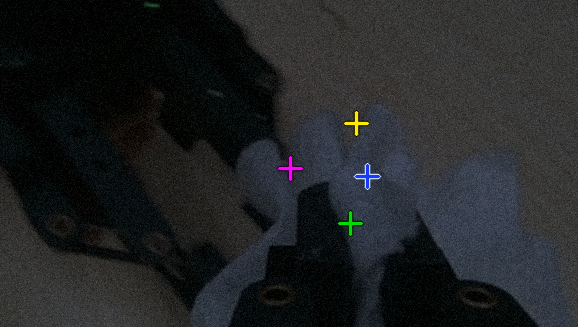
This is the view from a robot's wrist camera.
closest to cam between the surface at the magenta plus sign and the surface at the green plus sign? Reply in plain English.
Looking at the surface at the magenta plus sign and the surface at the green plus sign, what sits nearer the lens is the surface at the green plus sign.
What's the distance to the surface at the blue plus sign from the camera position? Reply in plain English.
The depth of the surface at the blue plus sign is 9.5 centimetres.
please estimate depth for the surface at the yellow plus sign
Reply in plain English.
Measured from the camera, the surface at the yellow plus sign is 24.2 centimetres away.
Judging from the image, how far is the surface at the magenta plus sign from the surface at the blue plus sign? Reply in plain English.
The segment joining the surface at the magenta plus sign and the surface at the blue plus sign has a length of 3.3 centimetres.
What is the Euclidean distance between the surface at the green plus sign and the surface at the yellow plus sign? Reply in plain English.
The actual distance between the surface at the green plus sign and the surface at the yellow plus sign is close to 16.1 centimetres.
